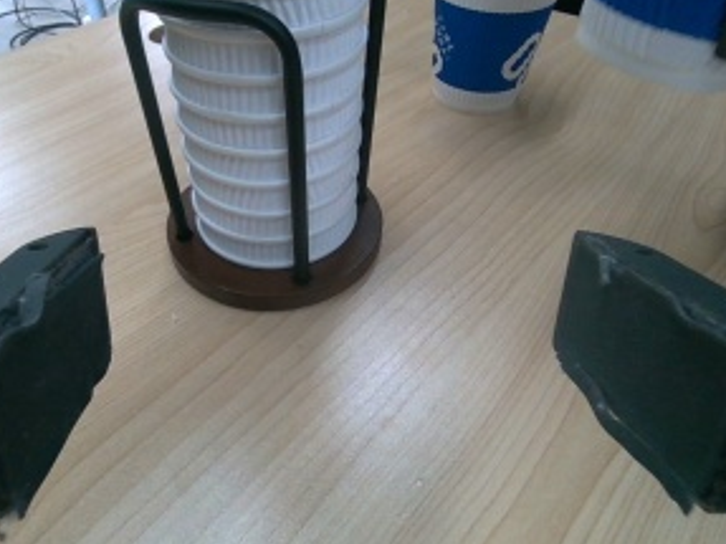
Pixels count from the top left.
**does the surface at x=373, y=82 sit closer to the lens than the surface at x=661, y=426 does**
No

**The surface at x=373, y=82 is how far from the surface at x=327, y=542? Use a full sentence.**
The Euclidean distance from the surface at x=327, y=542 to the surface at x=373, y=82 measures 0.182m.

**The surface at x=441, y=375 further away than the surface at x=656, y=36?**
Yes

**Please determine how far apart the surface at x=656, y=36 and the surface at x=603, y=92 are. Use a full sentence.**
Measured point to point, the surface at x=656, y=36 and the surface at x=603, y=92 are 0.231m apart.

**What is the distance between the camera and the surface at x=180, y=482? Use a full sentence.**
The z-distance from the camera to the surface at x=180, y=482 is 0.186m.

**distance camera the surface at x=327, y=542
Use a full sentence.**
Relative to the camera, the surface at x=327, y=542 sits at a depth of 0.177m.

